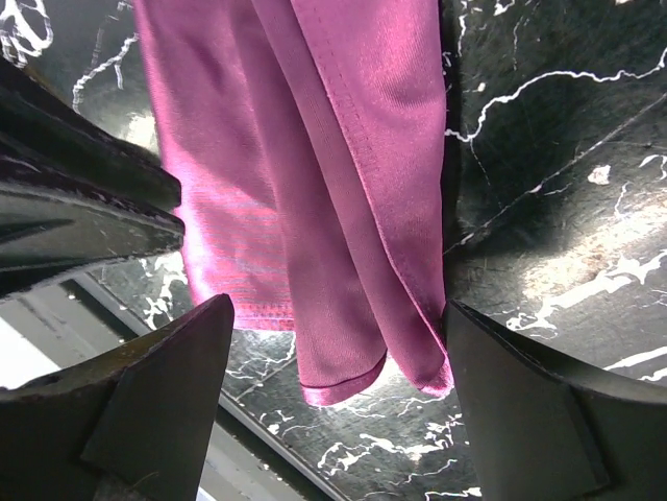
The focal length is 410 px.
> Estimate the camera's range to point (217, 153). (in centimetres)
15.9 cm.
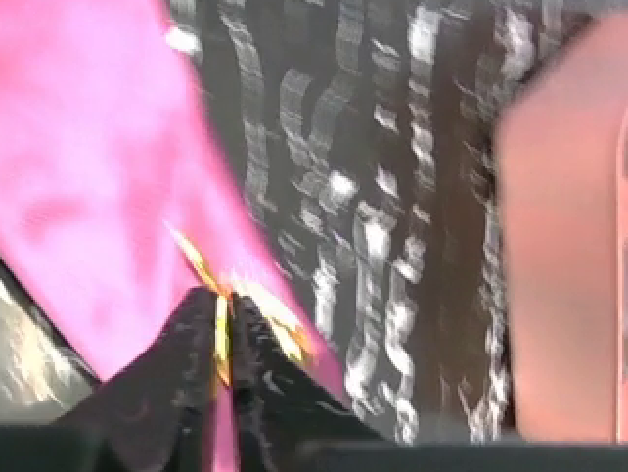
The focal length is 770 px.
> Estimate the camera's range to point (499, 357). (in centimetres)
58.1 cm.
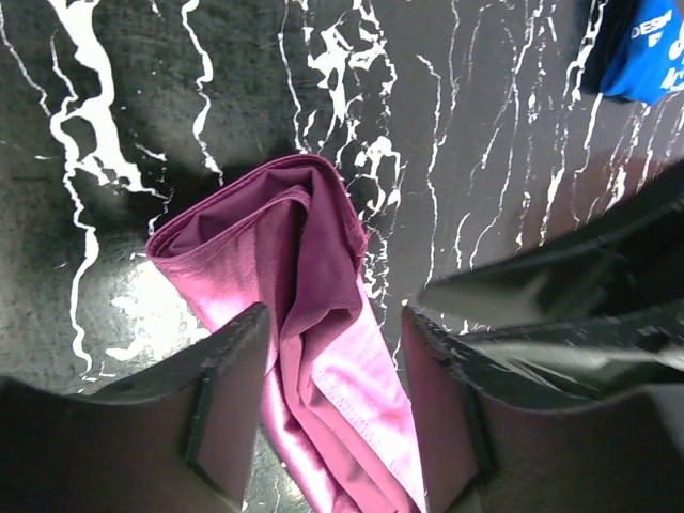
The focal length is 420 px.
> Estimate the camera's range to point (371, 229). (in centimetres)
23.6 cm.
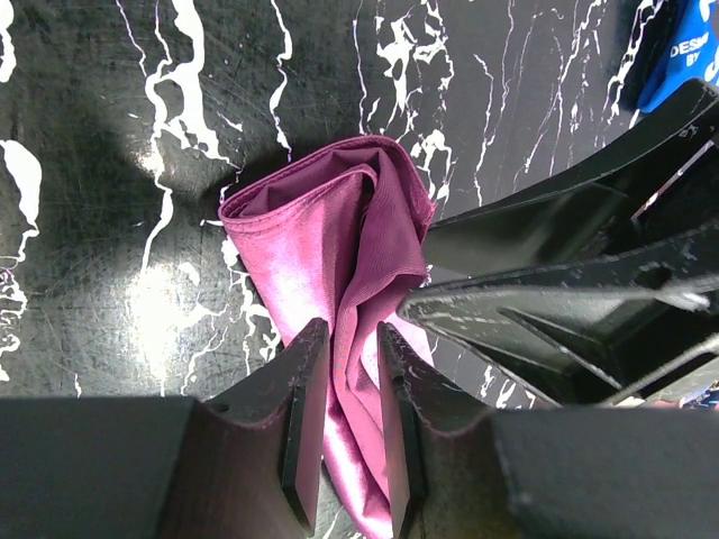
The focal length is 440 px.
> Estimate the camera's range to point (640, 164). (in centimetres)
15.2 cm.
